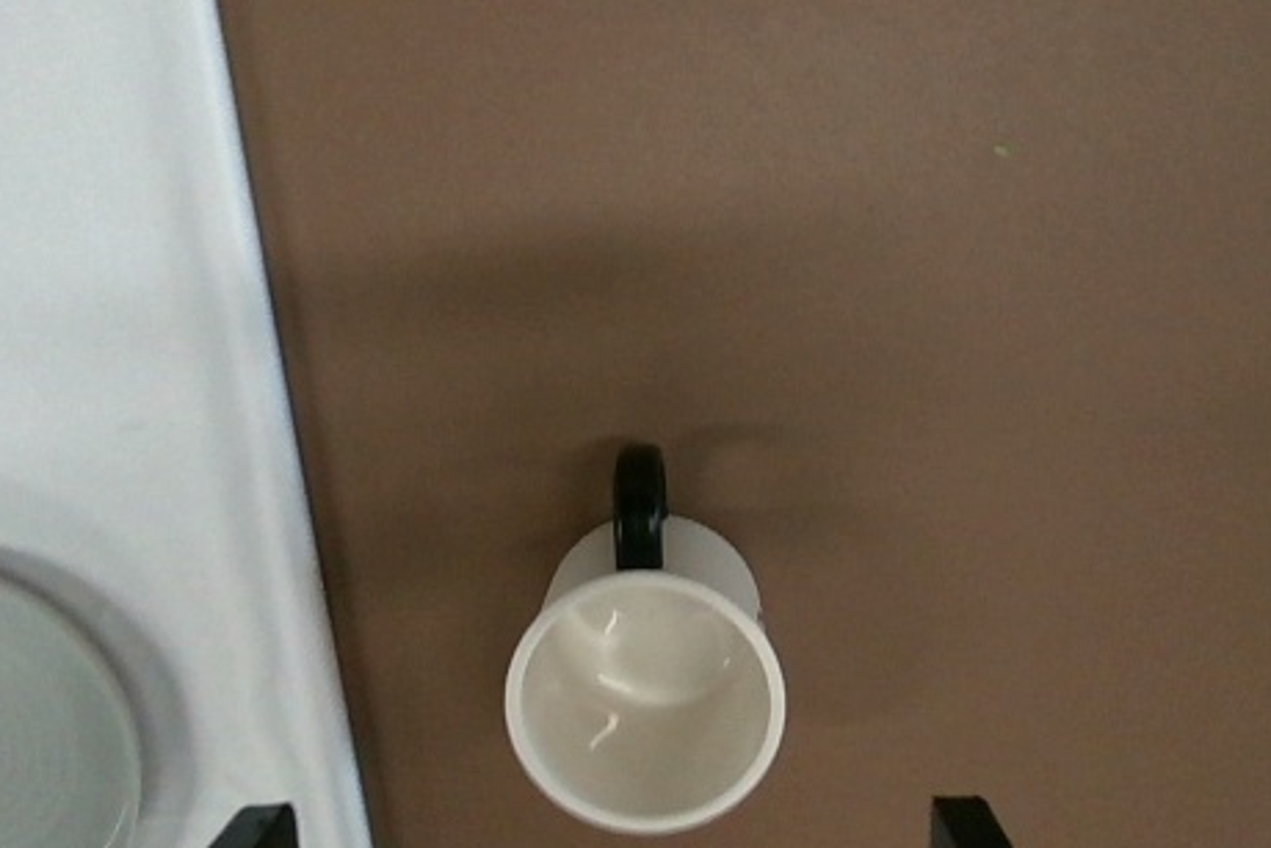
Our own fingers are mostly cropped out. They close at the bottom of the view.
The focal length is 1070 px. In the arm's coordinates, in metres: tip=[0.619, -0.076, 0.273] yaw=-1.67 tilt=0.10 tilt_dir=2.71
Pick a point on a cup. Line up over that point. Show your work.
Cup: at (645, 680)
Going straight down, the gripper lands at: (675, 435)
Gap right in the picture ≈ -0.014 m
Gap up in the picture ≈ -0.105 m
Picture right, in the arm's axes = (cos(yaw), sin(yaw)) = (cos(-1.67), sin(-1.67)) = (-0.099, -0.995)
Picture up, in the arm's axes = (-sin(yaw), cos(yaw)) = (0.995, -0.099)
Move = gap right × picture right + gap up × picture up = -0.014 × (-0.099, -0.995) + (-0.105) × (0.995, -0.099) = (-0.103, 0.024) m
New position = tip + move = (0.619, -0.076) + (-0.103, 0.024) = (0.516, -0.052) m
Length of the move = √((-0.103)² + 0.024²) = 0.106 m
Lined up to begin with (within 0.02 m)? 0.106 ≥ 0.02, so no
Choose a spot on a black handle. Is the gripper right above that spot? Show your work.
Black handle: at (639, 479)
Going straight down, the gripper lands at: (675, 435)
Gap right in the picture ≈ -0.012 m
Gap up in the picture ≈ -0.010 m
Picture right, in the arm's axes = (cos(yaw), sin(yaw)) = (cos(-1.67), sin(-1.67)) = (-0.099, -0.995)
Picture up, in the arm's axes = (-sin(yaw), cos(yaw)) = (0.995, -0.099)
Move = gap right × picture right + gap up × picture up = -0.012 × (-0.099, -0.995) + (-0.010) × (0.995, -0.099) = (-0.009, 0.013) m
New position = tip + move = (0.619, -0.076) + (-0.009, 0.013) = (0.610, -0.063) m
Length of the move = √((-0.009)² + 0.013²) = 0.016 m
Lined up (within 0.02 m)? 0.016 < 0.02, so yes
